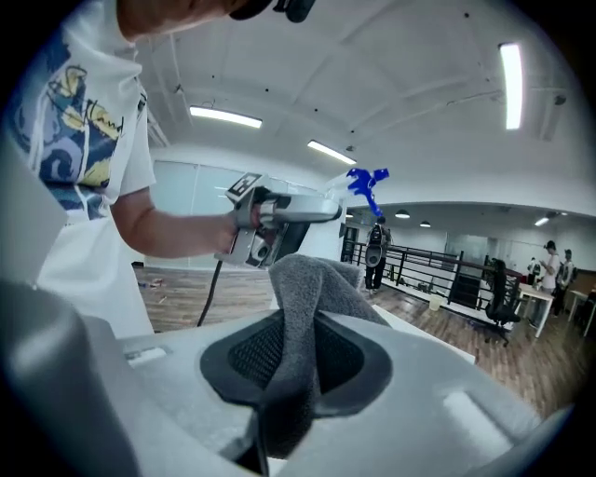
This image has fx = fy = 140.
In this image, the depth of the surface at (344, 184) is roughly 19 centimetres.
The real-world distance between the surface at (367, 167) and the surface at (415, 307) is approximately 376 centimetres.
The real-world distance between the surface at (407, 189) and the surface at (183, 157) is approximately 510 centimetres.
In this photo, of the surface at (407, 189) and the surface at (220, 313), the one closer to the camera is the surface at (220, 313).
